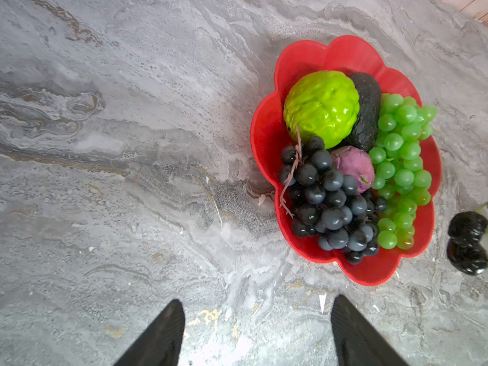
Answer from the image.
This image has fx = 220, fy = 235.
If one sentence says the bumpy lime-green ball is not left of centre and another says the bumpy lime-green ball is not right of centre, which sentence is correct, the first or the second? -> The first
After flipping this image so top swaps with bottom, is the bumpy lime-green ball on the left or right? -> Right
